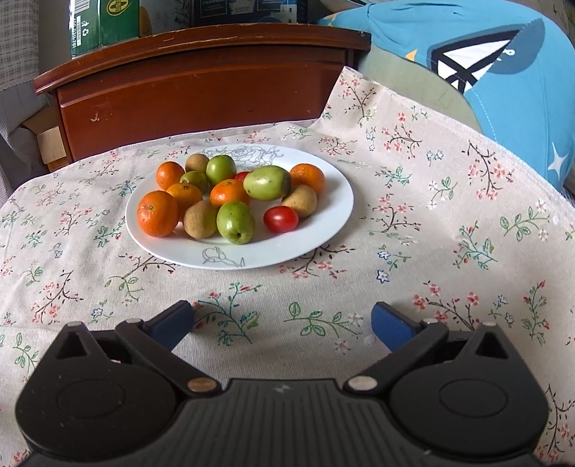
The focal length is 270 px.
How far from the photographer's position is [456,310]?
0.153 metres

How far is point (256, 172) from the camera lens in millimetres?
202

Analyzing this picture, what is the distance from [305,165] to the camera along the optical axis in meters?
0.228

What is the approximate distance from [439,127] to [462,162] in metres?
0.043

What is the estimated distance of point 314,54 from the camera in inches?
12.83

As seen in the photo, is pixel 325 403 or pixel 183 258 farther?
pixel 183 258

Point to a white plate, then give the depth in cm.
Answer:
(322, 229), 20.0 cm

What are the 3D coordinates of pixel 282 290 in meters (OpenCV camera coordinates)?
(-0.003, 0.035, 0.166)

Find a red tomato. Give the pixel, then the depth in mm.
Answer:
[281, 218], 198 mm

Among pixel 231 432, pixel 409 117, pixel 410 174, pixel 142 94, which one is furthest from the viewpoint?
pixel 142 94

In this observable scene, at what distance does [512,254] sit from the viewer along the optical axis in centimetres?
16.3

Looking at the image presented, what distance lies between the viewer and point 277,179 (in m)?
0.197

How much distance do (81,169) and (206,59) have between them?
0.241 meters

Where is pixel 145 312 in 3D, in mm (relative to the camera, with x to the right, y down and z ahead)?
(-90, 50, 152)

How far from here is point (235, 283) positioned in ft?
0.560

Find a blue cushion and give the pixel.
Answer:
(505, 82)

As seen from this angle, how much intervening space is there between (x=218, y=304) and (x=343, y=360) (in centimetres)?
8.0

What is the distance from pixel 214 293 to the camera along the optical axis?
0.538 feet

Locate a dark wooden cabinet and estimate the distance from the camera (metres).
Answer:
(198, 86), 0.319 metres

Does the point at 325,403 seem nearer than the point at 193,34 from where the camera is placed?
Yes

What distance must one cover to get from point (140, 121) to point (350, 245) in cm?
33.2
